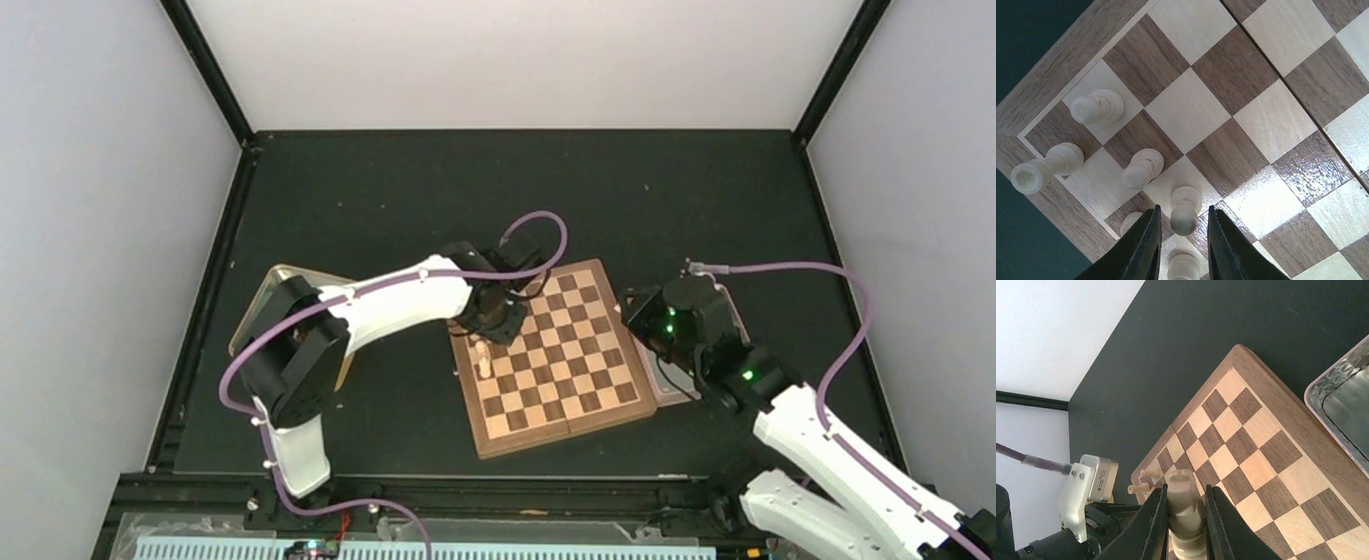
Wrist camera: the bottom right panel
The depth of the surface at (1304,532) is 18.9 centimeters.
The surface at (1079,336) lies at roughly 64.4 centimeters from the camera.
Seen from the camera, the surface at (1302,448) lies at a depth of 19.8 centimeters.
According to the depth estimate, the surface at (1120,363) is 54.3 centimeters from the camera.
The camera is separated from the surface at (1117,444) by 50.9 centimeters.
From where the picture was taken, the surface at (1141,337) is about 48.4 centimeters away.
